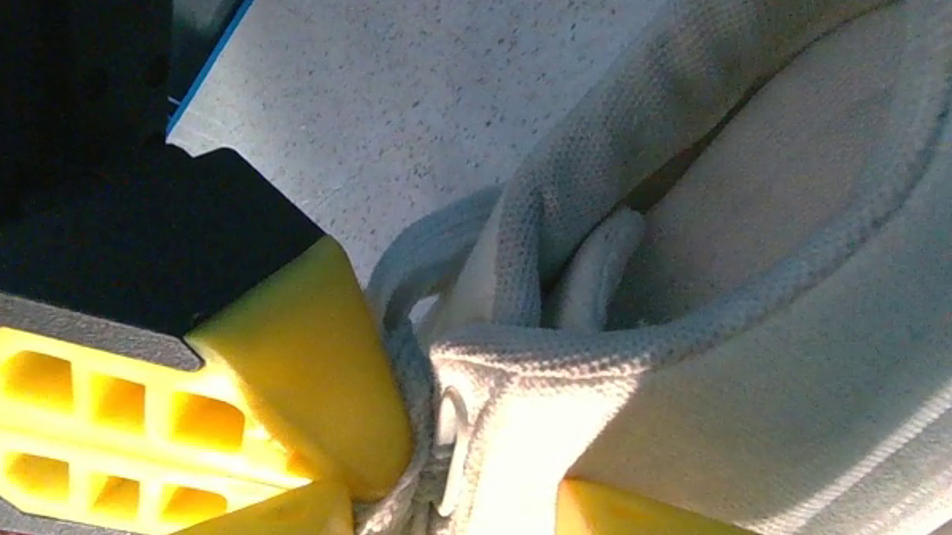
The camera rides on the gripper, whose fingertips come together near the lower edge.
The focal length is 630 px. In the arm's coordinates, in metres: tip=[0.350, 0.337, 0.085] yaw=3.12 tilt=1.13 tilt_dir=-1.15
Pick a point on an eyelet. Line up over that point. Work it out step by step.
Eyelet: pixel (446, 417)
Going straight down, the gripper lands at: (468, 514)
Error right in the picture ≈ 0.001 m
Error up in the picture ≈ 0.014 m
Picture right, in the arm's axes = (cos(yaw), sin(yaw)) = (cos(3.12), sin(3.12)) = (-1.000, 0.022)
Picture up, in the arm's axes = (-sin(yaw), cos(yaw)) = (-0.022, -1.000)
Move = error right × picture right + error up × picture up = 0.001 × (-1.000, 0.022) + 0.014 × (-0.022, -1.000) = (-0.001, -0.014) m
Goal = tip + move = (0.350, 0.337) + (-0.001, -0.014) = (0.349, 0.323) m
Distance to move = √((-0.001)² + (-0.014)²) = 0.014 m
Lined up to begin with (within 0.02 m)? 0.014 < 0.02, so yes
